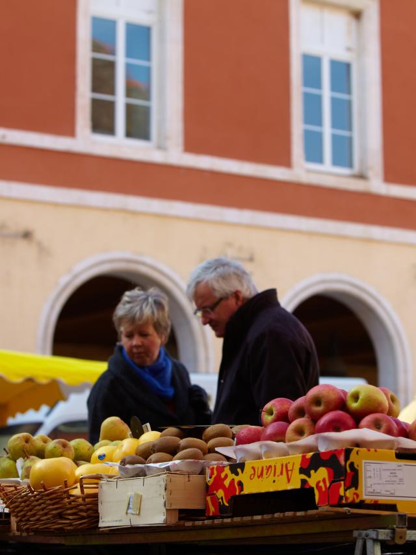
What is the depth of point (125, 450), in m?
3.680
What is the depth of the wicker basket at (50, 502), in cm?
329.9
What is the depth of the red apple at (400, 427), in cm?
299.4
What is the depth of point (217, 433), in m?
3.520
